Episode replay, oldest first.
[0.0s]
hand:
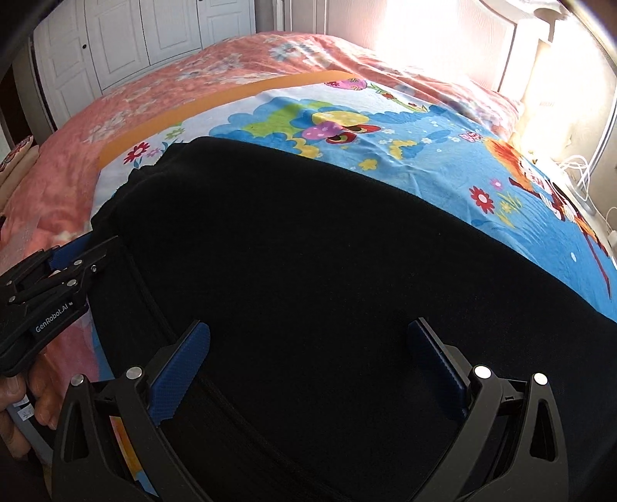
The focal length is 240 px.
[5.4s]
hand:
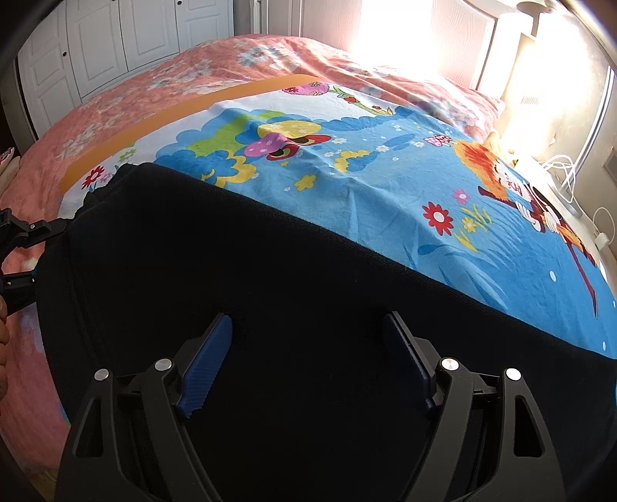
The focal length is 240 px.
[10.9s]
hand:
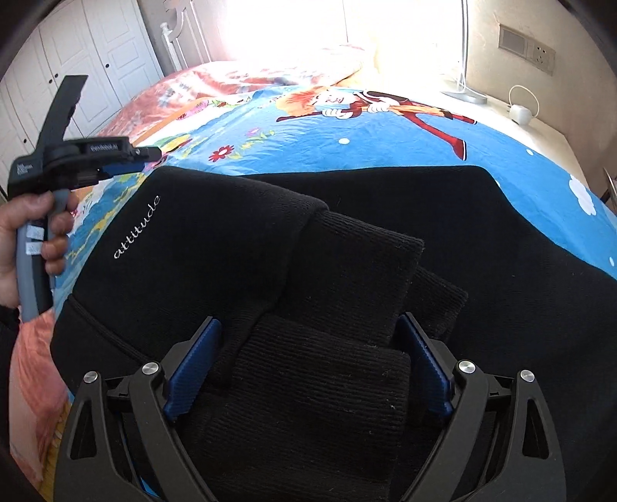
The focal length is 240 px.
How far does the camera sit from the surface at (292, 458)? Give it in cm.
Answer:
6.1 centimetres
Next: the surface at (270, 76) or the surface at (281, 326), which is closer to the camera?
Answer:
the surface at (281, 326)
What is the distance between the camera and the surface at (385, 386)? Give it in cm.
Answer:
7.7 centimetres
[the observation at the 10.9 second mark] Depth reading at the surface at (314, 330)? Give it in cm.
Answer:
9.6 centimetres
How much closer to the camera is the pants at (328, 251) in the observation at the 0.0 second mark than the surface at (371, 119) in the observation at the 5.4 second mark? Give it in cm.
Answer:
19.1 centimetres
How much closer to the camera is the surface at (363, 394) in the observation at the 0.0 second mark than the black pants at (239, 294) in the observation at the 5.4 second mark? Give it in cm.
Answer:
2.7 centimetres
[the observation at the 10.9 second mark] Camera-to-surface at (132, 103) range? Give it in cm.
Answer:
79.7 centimetres
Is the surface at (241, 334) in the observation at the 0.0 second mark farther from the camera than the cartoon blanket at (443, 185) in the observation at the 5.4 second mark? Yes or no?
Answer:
no
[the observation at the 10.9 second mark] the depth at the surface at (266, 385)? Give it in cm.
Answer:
8.2 centimetres
